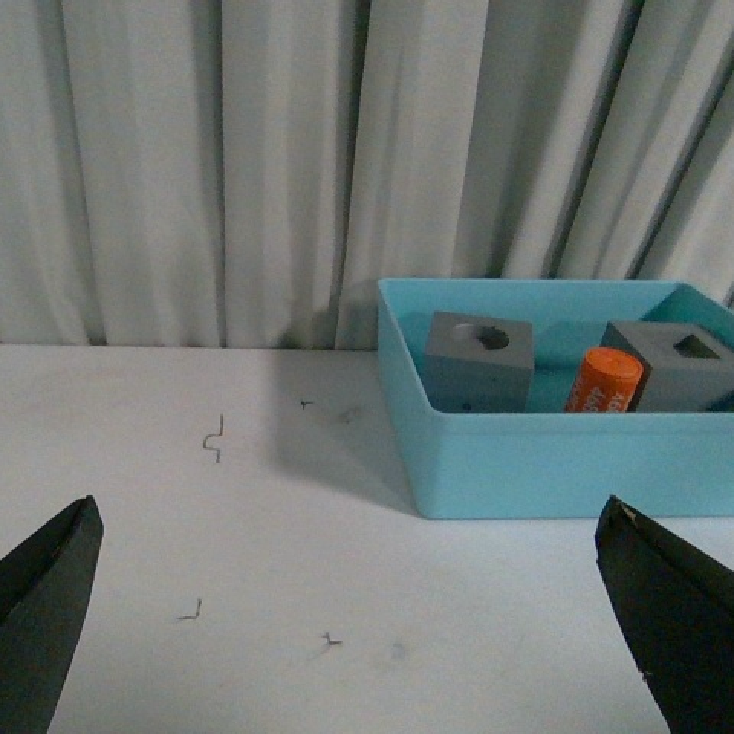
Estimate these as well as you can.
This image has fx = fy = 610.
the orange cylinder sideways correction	9.4 in to the right
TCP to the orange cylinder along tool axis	12.5 in
